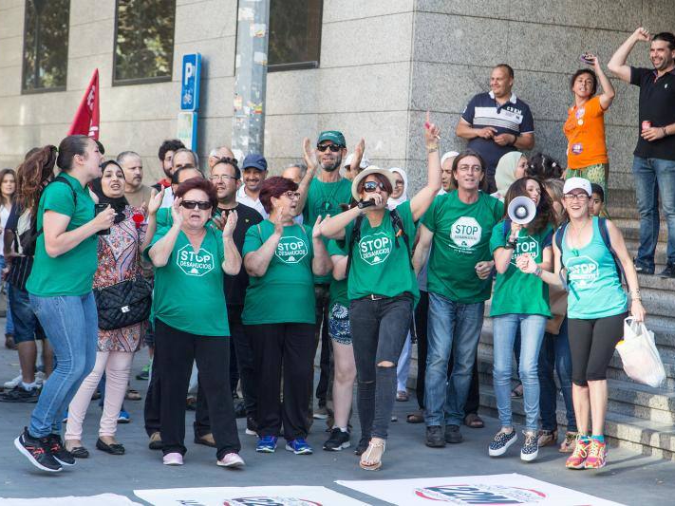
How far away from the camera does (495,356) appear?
25.8ft

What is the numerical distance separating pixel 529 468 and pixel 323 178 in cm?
262

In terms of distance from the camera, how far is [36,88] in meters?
19.2

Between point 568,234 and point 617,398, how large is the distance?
5.08ft

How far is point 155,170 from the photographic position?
15555mm

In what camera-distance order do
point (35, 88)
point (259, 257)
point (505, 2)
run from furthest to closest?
1. point (35, 88)
2. point (505, 2)
3. point (259, 257)

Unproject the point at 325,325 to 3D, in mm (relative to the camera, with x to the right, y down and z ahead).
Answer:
(-91, 534, 8421)

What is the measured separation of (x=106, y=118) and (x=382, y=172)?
33.5ft

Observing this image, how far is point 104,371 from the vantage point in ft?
26.2

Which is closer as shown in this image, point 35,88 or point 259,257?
point 259,257

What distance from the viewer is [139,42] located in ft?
53.3

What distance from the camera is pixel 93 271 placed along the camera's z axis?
6.80m

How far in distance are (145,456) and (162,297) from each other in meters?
1.06

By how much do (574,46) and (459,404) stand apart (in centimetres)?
535

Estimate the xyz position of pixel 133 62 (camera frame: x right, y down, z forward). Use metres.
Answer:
(-2.95, -2.75, 16.40)

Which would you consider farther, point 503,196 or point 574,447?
point 503,196

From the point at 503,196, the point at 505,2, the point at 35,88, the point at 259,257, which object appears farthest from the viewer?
the point at 35,88

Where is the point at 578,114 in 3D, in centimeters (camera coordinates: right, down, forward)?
(227, -130, 1073)

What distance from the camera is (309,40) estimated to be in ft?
42.3

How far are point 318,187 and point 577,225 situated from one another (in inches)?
76.8

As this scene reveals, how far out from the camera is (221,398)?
7019mm

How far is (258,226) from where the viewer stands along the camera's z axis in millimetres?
7564
